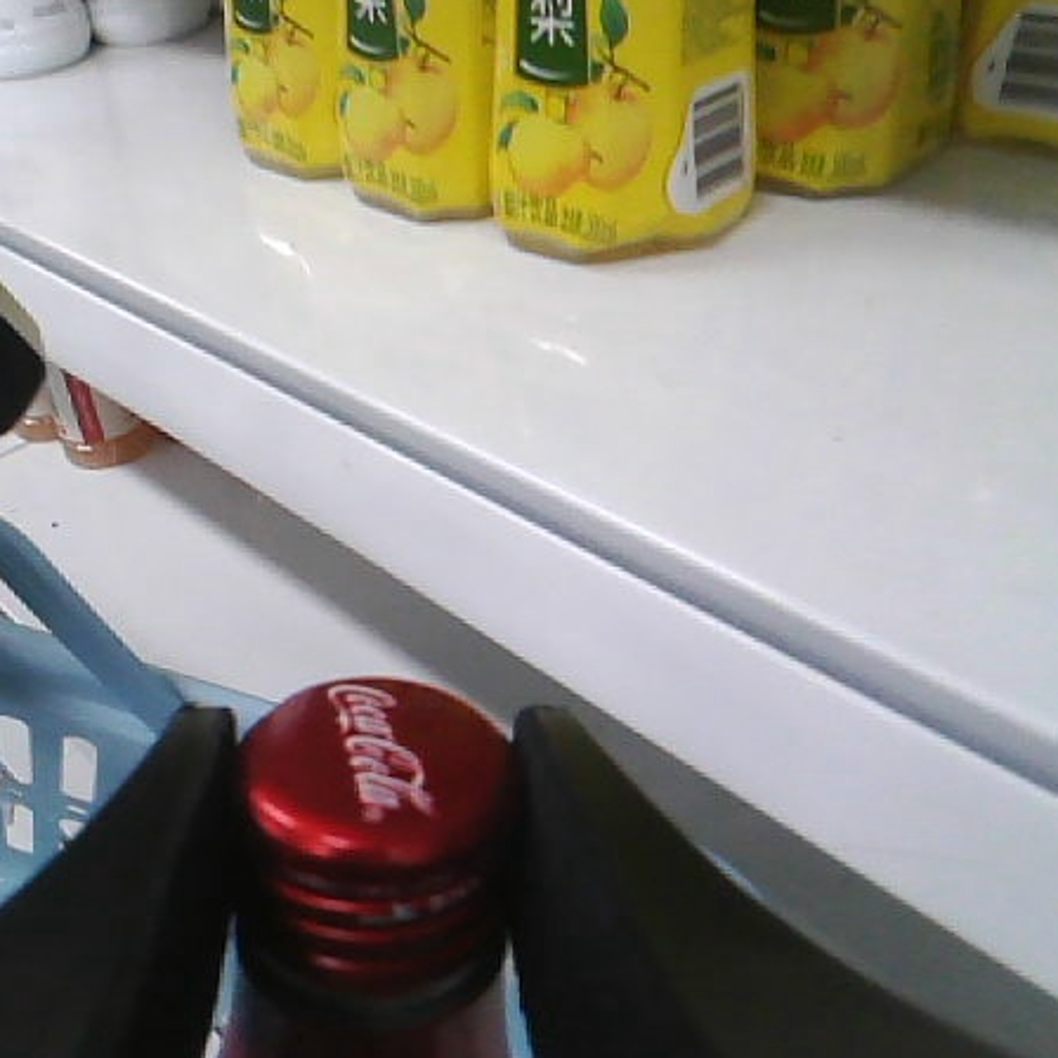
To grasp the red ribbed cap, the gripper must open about 2 centimeters.
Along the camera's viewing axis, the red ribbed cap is 10 centimeters out.
